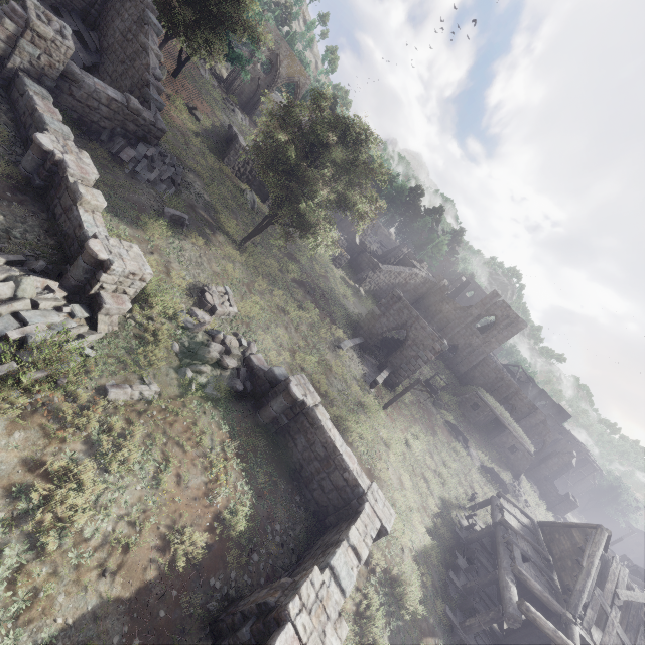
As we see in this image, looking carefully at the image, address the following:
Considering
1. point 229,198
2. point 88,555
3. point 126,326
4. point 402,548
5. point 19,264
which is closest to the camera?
point 88,555

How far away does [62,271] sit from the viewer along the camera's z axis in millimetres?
9312

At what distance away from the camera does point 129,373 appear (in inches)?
356

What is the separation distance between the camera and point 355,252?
42469mm

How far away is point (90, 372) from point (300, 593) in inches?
279

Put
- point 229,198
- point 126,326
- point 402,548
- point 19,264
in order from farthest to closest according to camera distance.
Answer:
point 229,198 > point 402,548 > point 126,326 > point 19,264

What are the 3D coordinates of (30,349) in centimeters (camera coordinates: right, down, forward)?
(-655, 60, 724)

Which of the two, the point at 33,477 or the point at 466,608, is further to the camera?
the point at 466,608

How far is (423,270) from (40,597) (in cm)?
4383

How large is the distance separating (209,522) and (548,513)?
44.2m

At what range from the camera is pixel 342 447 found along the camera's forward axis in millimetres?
11492

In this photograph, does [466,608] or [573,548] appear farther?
[573,548]

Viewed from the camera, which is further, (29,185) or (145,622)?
(29,185)

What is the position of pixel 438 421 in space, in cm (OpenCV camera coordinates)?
(1089, 929, 3017)

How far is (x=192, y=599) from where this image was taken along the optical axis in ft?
22.7

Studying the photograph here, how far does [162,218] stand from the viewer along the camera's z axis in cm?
1413

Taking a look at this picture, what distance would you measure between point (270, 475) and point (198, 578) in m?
3.80

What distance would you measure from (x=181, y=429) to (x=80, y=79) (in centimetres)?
1471

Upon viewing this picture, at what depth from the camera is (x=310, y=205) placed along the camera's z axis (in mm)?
14836

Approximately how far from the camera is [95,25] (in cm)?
1836

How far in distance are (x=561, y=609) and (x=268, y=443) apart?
46.4ft

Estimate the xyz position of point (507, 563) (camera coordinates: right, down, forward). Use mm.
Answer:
(8427, 10999, 14695)

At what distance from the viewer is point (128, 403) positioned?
8586mm
